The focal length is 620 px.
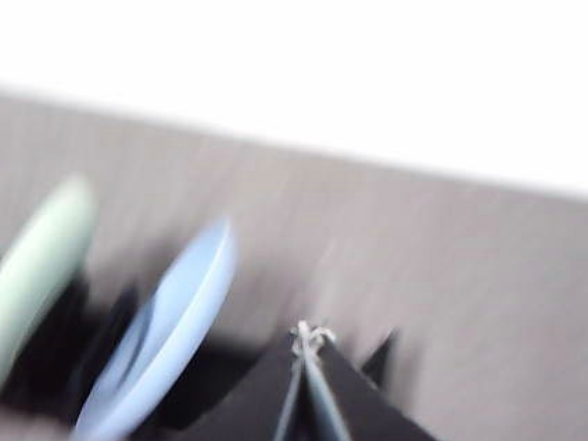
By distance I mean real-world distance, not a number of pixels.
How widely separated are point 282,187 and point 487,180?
0.256 m

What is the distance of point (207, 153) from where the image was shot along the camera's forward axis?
80.2 cm

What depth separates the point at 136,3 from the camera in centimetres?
76.5

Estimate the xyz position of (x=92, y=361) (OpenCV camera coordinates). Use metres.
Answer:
(-0.165, 0.115, 0.516)

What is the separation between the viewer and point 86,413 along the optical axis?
19.56 inches

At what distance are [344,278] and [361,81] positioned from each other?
24.6cm

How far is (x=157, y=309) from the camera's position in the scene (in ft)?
1.825

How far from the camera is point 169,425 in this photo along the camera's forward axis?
538 mm

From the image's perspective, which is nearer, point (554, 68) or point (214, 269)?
point (214, 269)

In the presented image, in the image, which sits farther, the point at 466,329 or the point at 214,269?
the point at 466,329

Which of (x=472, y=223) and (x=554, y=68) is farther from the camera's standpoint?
(x=472, y=223)

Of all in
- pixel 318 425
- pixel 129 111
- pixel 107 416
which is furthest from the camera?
pixel 129 111

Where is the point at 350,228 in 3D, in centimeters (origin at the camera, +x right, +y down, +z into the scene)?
(6.5, 0.9, 71.6)

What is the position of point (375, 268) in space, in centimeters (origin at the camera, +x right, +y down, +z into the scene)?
(8.8, 5.2, 67.4)

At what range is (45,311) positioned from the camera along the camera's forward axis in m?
0.520

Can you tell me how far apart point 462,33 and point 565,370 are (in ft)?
1.189

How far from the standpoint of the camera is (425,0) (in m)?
0.662

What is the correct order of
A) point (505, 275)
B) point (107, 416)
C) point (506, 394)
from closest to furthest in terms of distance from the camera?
point (107, 416), point (506, 394), point (505, 275)

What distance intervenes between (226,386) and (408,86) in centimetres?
40.3

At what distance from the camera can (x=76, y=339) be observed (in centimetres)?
58.2

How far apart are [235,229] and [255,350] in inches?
6.87

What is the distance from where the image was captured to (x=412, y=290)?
652mm

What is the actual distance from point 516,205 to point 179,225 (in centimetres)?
39.9
